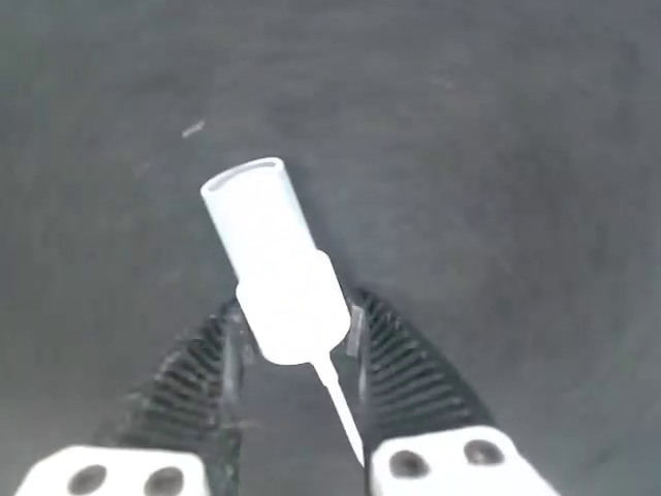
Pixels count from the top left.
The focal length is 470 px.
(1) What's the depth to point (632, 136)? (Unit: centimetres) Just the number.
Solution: 10.7
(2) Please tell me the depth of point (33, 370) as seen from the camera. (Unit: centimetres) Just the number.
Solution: 12.6
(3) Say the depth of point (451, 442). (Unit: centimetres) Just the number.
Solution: 8.0
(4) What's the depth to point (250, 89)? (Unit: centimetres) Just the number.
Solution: 9.5
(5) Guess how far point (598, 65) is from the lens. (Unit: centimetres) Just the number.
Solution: 9.9
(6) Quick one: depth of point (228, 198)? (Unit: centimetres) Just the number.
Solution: 10.7
